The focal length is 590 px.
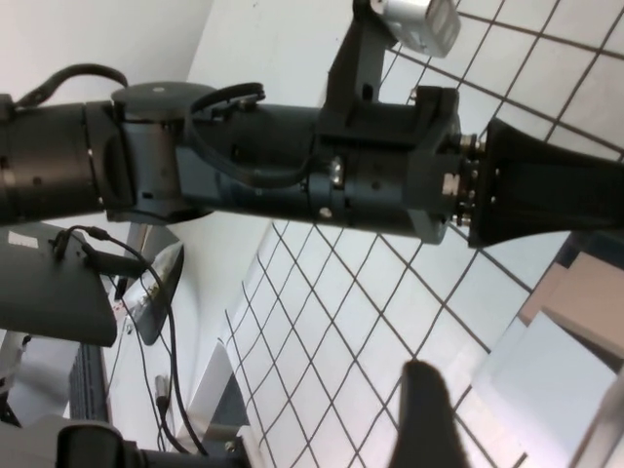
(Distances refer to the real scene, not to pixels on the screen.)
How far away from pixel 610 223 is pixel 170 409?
0.646 m

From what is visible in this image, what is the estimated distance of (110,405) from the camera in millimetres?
1044

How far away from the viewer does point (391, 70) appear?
0.483 metres

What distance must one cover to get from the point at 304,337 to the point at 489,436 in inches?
8.50

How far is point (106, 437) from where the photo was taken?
0.467 metres

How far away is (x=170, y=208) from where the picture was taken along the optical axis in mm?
294

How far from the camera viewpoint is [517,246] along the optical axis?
321 millimetres

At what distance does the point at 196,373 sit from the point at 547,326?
508mm

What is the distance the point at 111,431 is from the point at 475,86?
0.376 metres

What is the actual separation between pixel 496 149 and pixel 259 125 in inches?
3.99

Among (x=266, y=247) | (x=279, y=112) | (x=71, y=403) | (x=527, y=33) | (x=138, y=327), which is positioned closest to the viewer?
(x=279, y=112)

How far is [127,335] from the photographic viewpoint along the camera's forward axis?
106.0 centimetres

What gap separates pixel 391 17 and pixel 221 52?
771 millimetres

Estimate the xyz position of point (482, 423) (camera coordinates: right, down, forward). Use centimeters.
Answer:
(9.0, 9.3, 31.2)

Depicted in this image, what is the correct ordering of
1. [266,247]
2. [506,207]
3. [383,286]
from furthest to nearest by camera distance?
1. [266,247]
2. [383,286]
3. [506,207]

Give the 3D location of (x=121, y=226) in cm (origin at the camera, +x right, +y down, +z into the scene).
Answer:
(-41.2, -4.4, 129.5)

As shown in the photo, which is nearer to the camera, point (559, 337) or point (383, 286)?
point (559, 337)

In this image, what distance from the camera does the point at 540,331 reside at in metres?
0.287

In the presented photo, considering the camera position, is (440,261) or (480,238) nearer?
(480,238)

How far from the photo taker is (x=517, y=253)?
1.047ft

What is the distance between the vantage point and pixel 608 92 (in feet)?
0.963

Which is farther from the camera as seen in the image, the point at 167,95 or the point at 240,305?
the point at 240,305

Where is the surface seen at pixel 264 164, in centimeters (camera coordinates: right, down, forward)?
(-2.0, -3.6, 25.6)
